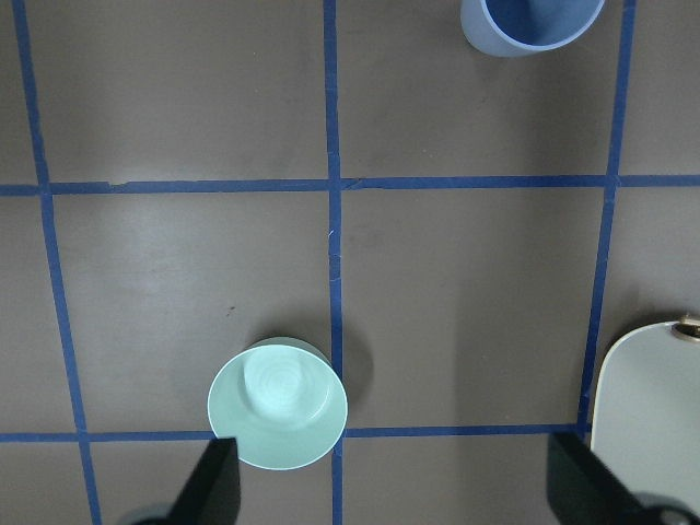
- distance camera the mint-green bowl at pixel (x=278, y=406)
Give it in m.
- 0.478 metres.
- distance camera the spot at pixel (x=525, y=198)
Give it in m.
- 0.434 metres.
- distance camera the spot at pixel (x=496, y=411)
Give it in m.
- 0.485 metres.
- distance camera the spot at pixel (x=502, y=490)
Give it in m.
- 0.507 metres.
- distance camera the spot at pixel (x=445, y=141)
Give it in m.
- 0.421 metres.
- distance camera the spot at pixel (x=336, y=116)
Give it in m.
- 0.414 metres.
